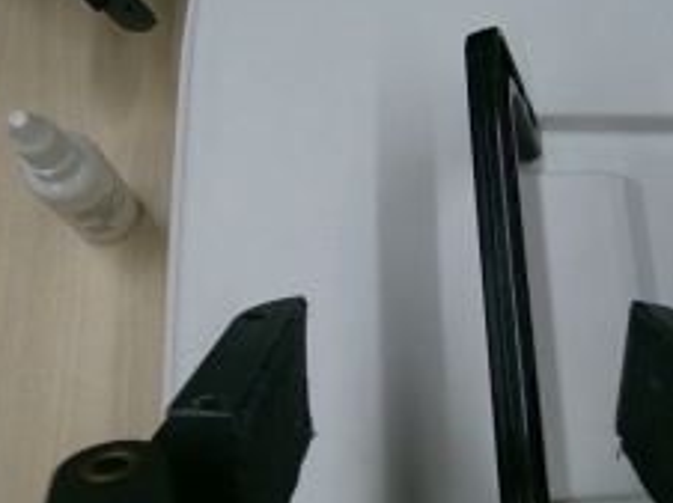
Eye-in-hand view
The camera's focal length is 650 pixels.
(1) What's the actual width across the bottle? Give it in millimeters. Number only.
Solution: 29
(2) Need the closer of the bottle and the black carry handle seen at (501,156) to the camera.
Solution: black carry handle
